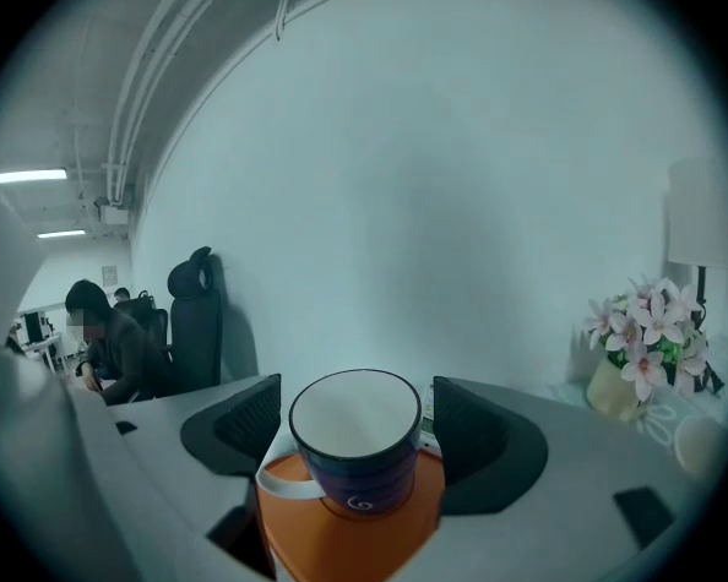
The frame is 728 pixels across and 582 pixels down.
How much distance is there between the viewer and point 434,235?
280mm

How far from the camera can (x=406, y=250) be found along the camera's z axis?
30.2 centimetres

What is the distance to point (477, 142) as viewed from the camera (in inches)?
8.84

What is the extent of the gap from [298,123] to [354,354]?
55.9 centimetres

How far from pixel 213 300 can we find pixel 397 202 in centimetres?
54.7

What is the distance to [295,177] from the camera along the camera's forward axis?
367mm

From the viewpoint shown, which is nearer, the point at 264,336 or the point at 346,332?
the point at 346,332

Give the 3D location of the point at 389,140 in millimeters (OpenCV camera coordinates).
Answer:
(48, -269, 278)

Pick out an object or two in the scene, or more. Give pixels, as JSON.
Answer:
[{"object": "cup", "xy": [359, 452]}, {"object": "orange tray", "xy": [341, 551]}]

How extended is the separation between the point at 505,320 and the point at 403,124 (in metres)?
0.372

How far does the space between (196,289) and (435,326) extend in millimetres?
726

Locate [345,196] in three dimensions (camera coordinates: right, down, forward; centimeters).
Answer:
(-3.5, -17.9, 32.9)

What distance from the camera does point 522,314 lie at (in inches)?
9.53

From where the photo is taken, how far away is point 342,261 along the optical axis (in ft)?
1.154

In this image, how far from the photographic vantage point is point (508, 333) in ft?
0.837

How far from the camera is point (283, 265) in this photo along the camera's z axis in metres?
0.417

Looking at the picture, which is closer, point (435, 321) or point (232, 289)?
point (435, 321)

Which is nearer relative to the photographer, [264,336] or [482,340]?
[482,340]
